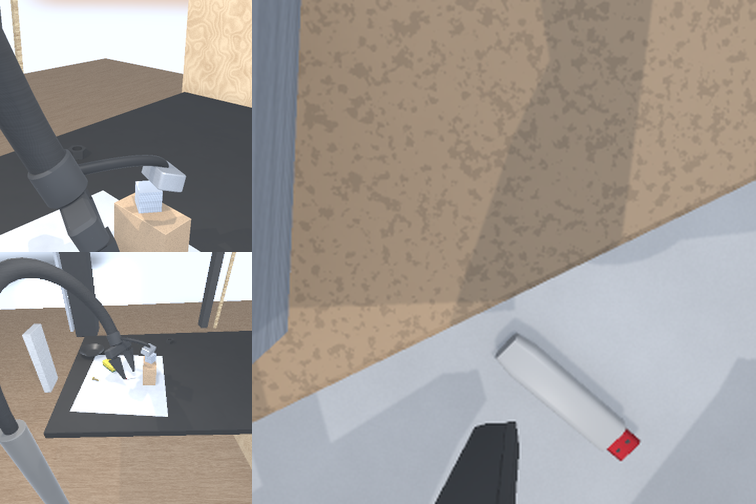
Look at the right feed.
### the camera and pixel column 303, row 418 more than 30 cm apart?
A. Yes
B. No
B

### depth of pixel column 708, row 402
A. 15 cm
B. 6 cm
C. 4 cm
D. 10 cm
A

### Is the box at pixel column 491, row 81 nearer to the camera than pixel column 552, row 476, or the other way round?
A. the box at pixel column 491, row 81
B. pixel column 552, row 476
A

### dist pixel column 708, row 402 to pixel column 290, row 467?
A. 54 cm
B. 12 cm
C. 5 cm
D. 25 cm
B

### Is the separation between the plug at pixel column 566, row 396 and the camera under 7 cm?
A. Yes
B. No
B

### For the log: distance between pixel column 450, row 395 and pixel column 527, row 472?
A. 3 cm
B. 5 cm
A

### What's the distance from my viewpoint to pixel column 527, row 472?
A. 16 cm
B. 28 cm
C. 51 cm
A

